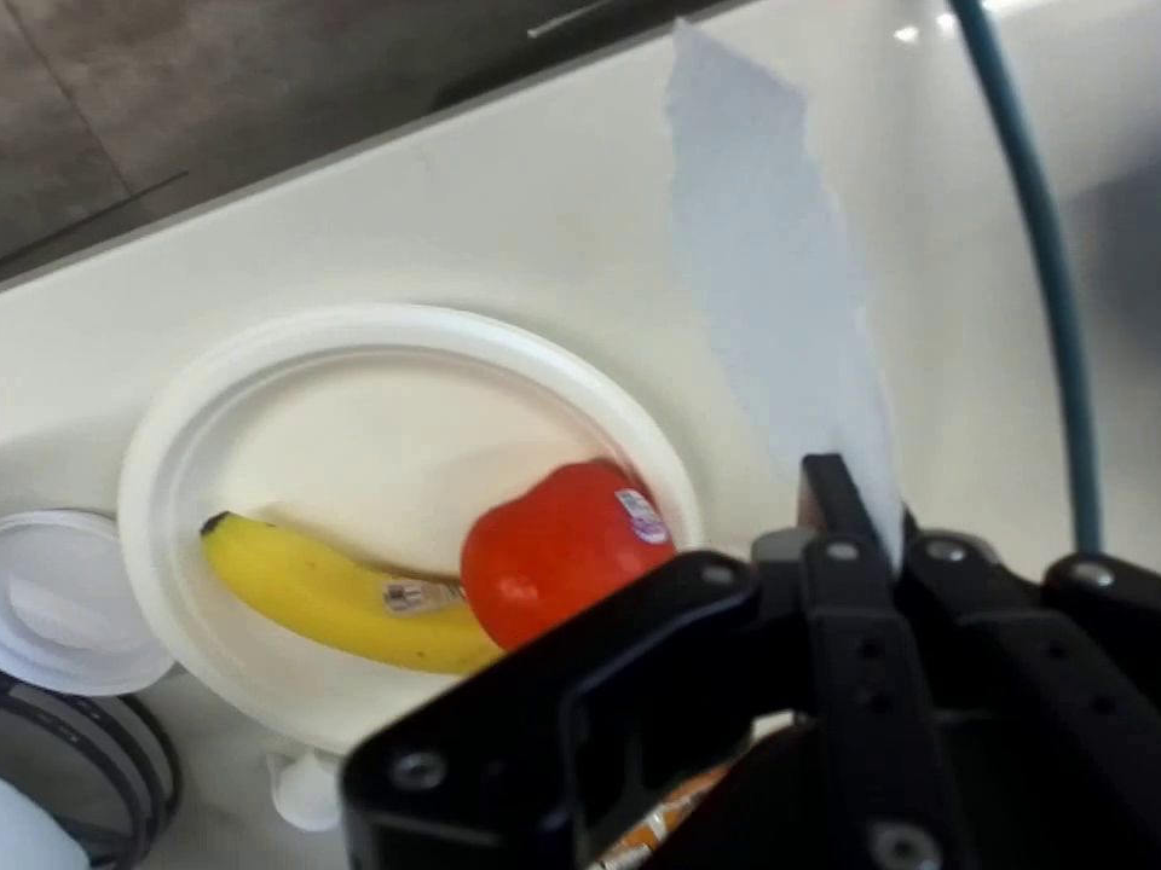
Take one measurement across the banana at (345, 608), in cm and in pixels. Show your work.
Physical size: about 3.6 cm
Edge pixels: (333, 648), (362, 558)
Apparent size = sqrt((362 - 333)^2 + (648 - 558)^2) = 95 px
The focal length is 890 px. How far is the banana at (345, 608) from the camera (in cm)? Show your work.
Depth = focal length * physical size / apparent size = 890 * 3.6 / 95 = 33.7 cm
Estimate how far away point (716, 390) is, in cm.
34.5
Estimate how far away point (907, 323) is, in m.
0.335
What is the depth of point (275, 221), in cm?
30.7
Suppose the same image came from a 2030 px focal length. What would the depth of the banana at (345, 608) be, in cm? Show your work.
Depth = focal length * physical size / apparent size = 2030 * 3.6 / 95 = 76.9 cm
